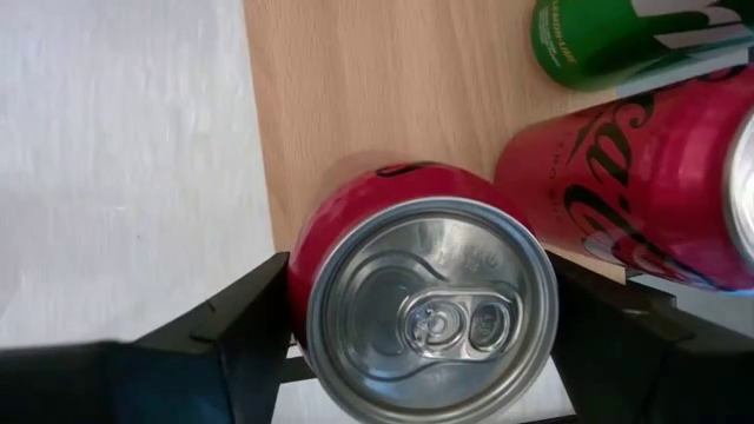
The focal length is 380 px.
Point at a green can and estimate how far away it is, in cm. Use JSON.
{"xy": [606, 41], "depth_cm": 15.5}
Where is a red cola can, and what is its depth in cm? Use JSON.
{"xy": [422, 295], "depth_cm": 7.8}
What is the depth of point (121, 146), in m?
0.323
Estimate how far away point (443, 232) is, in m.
0.077
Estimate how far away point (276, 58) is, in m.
0.191
